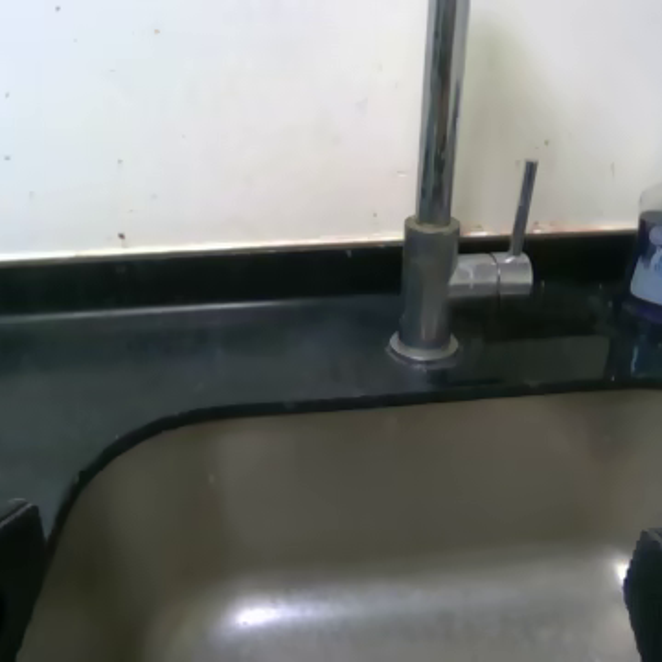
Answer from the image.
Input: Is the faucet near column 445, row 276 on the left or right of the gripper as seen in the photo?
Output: Right
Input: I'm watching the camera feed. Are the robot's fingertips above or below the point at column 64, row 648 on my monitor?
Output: Above
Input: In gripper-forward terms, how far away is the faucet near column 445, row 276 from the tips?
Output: 31.4 cm
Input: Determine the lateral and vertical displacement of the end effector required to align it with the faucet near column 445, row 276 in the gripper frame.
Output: Right 6.9 cm, then down 8.3 cm
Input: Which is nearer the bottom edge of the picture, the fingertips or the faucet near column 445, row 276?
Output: The fingertips
